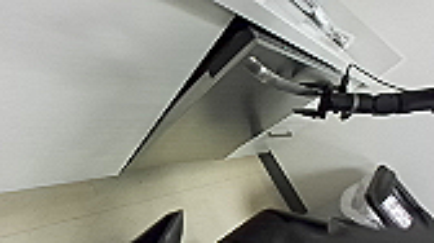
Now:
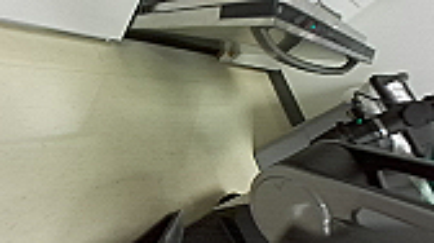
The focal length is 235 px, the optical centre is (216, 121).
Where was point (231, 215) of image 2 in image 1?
out of view
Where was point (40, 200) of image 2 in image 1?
out of view
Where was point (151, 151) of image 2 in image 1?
[129, 221]
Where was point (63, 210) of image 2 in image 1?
out of view
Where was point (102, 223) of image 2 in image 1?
out of view
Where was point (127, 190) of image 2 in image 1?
out of view
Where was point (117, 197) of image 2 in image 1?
out of view
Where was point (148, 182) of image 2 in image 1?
out of view
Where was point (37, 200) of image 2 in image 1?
out of view
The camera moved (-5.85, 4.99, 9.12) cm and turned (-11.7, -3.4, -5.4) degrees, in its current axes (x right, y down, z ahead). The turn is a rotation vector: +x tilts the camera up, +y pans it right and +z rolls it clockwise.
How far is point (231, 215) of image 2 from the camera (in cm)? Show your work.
Same point in image 1: out of view, so can't triangulate
Estimated depth: about 66.8 cm
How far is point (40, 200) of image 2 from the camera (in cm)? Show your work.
Same point in image 1: out of view, so can't triangulate
Estimated depth: about 66.0 cm
